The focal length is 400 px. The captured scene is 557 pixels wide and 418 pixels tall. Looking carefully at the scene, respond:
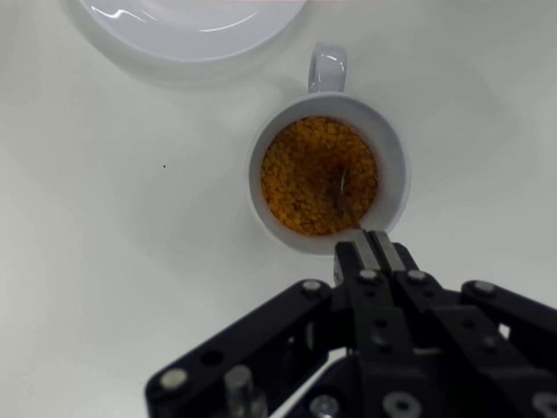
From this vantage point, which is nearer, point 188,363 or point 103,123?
point 188,363

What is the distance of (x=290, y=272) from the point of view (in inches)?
12.35

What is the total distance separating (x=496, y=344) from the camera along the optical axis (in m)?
0.09

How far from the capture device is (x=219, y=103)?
0.991 ft

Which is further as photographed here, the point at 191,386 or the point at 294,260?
the point at 294,260

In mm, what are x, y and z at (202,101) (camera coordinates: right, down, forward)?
(-57, -81, 302)

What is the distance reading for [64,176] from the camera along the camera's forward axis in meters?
0.31

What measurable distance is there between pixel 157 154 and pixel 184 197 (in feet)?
0.13

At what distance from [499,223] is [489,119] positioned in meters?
0.08

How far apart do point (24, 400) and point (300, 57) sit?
346mm

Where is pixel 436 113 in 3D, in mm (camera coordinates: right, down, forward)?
(122, -74, 303)

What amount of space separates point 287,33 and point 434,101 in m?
0.12

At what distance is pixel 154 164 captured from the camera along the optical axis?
30.6cm

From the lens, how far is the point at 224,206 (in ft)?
1.01

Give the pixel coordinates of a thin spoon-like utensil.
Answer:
[352, 217]

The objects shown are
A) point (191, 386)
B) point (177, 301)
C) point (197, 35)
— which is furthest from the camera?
point (177, 301)

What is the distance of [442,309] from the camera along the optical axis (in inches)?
3.98

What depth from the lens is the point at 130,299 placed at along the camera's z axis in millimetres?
315
